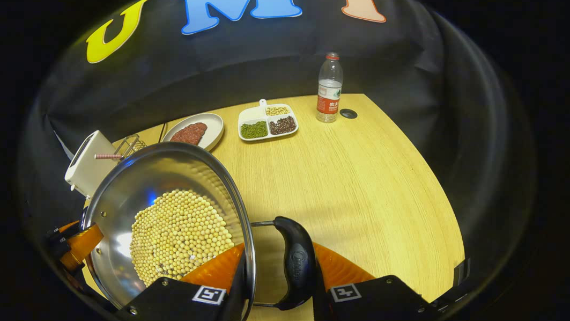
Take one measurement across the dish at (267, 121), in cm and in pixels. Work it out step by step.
Actual span ≈ 16.2 cm
Edge pixels: (237, 124), (294, 113)
Apparent span = √((294 − 237)² + (124 − 113)²) = 58 px
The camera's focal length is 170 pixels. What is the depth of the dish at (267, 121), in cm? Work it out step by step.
Distance = focal length × actual span / apparent span = 170 × 16.2 / 58 = 47.5 cm
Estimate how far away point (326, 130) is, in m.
0.42
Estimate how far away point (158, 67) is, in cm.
33.9
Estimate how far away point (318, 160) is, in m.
0.36
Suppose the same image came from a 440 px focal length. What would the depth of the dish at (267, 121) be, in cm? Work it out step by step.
Distance = focal length × actual span / apparent span = 440 × 16.2 / 58 = 122.9 cm
